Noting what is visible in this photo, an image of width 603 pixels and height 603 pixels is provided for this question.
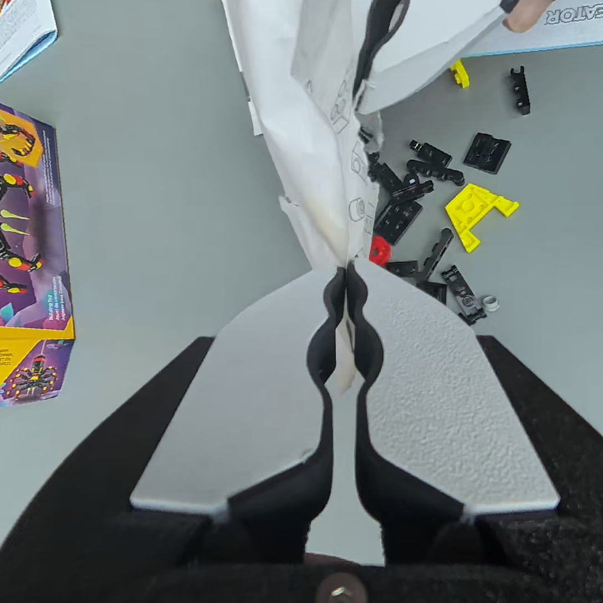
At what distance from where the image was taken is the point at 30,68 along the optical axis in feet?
1.186

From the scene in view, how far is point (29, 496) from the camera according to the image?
0.323 metres

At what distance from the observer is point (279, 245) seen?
0.837ft

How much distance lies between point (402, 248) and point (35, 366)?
0.781ft

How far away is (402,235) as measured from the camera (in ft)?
0.723

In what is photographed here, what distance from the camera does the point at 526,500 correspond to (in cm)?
6.1

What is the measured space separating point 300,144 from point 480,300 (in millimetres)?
126

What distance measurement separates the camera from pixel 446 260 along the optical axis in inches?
8.39

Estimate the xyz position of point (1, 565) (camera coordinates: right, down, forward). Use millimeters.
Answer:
(-37, 33, 61)

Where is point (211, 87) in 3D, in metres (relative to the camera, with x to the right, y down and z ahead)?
(-0.053, -0.134, 0.284)

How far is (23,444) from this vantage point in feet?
1.082

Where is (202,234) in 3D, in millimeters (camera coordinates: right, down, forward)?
(-57, -41, 279)

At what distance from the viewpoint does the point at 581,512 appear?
0.059 m

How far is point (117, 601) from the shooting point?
0.052m

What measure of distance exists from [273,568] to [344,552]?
197 mm
